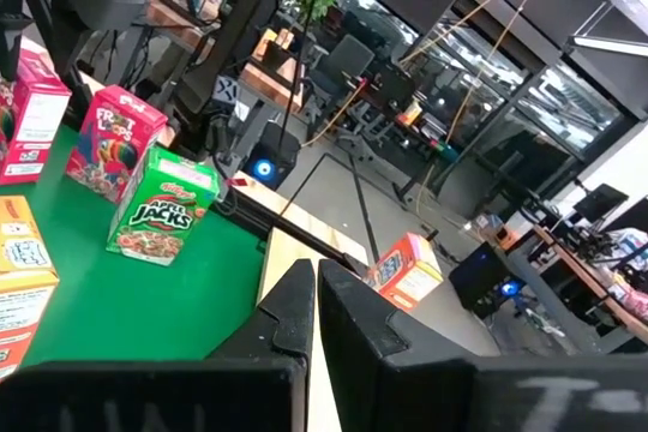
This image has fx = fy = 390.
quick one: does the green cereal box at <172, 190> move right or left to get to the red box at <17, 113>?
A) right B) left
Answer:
B) left
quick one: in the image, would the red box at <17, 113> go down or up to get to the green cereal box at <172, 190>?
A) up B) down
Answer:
B) down
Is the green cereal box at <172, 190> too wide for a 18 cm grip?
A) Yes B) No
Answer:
B) No
